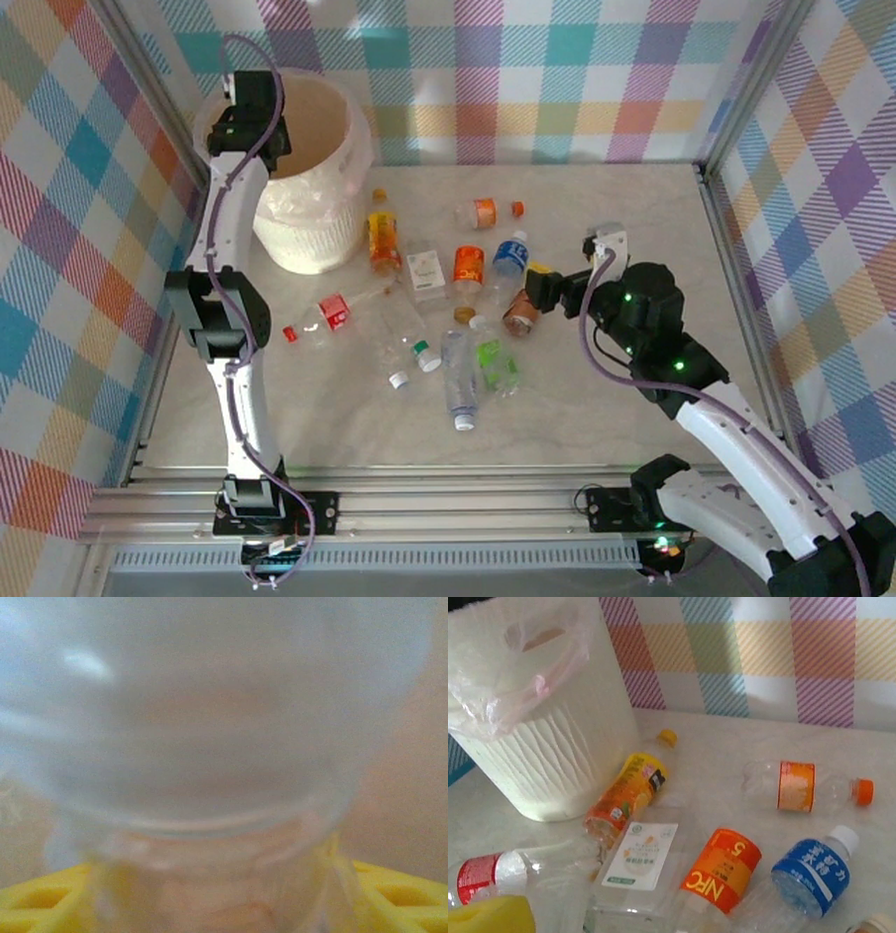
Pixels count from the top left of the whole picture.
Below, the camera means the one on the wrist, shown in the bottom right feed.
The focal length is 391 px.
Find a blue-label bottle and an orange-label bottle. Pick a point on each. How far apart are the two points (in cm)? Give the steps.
Blue-label bottle: at (809, 875), depth ≈ 34.7 cm
Orange-label bottle: at (723, 873), depth ≈ 37.2 cm
Gap in the image plane ≈ 7.7 cm
Depth gap = 37.2 - 34.7 = 2.5 cm
Straight-line distance = √(gap in the image plane² + depth gap²) = √(7.7² + 2.5²) = 8.1 cm
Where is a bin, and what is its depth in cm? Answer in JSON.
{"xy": [537, 747], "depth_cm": 46.8}
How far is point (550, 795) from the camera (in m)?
0.524
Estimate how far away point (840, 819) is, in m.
0.467
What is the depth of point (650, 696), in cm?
75.3
